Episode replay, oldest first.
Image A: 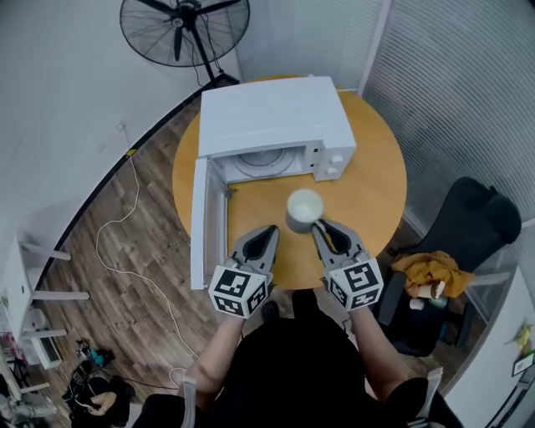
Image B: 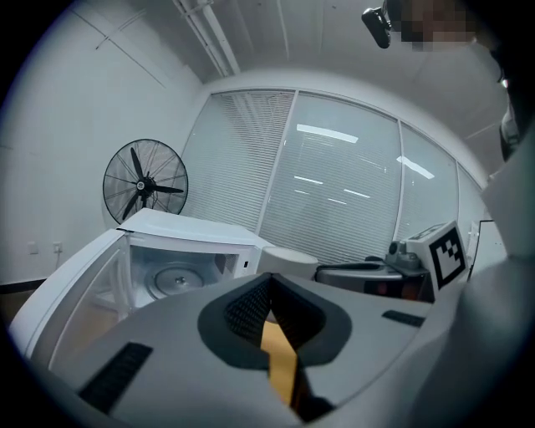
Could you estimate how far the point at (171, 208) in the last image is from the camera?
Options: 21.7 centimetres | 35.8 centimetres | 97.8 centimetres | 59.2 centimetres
97.8 centimetres

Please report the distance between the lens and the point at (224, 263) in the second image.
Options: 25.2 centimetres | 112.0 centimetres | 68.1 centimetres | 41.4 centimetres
41.4 centimetres

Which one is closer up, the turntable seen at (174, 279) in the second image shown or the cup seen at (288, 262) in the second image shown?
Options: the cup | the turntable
the cup

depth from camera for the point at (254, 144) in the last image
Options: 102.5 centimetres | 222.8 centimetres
102.5 centimetres

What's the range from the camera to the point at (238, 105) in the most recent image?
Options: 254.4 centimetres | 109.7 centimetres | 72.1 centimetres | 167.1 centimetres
109.7 centimetres

